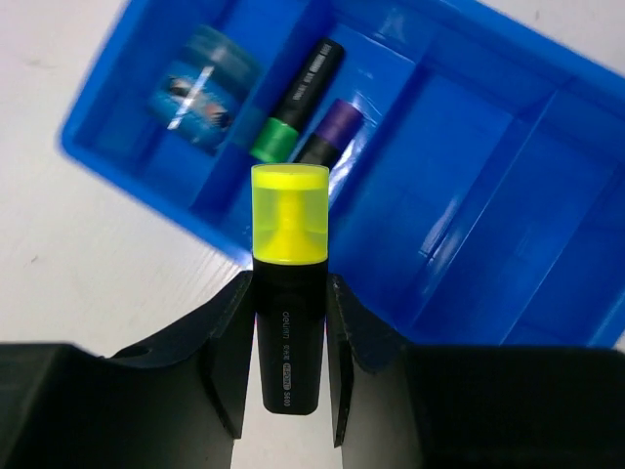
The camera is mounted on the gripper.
Between the yellow-capped highlighter at (288,221) and the blue tray at (488,196), what's closest to the camera? yellow-capped highlighter
How do point (264,266) and point (235,232) compare, which is closer to the camera? point (264,266)
i need the depth for point (495,432)
Give it in millimeters. Roughly is fine. 30
How much distance separates the camera from point (175,343)? Give it in millimeters. Roughly is fine. 80
Is point (312,264) nearer than 240 millimeters to the camera or not? (yes/no) Yes
Distance of point (159,150) from the lens? Give it in millimeters. Roughly is fine. 316
Tell me the distance between the blue tray at (488,196) and the yellow-capped highlighter at (288,221). Give it in millimeters. Roughly is fine. 172
please estimate depth for point (473,341)
Give it in millimeters. Roughly is fine. 293
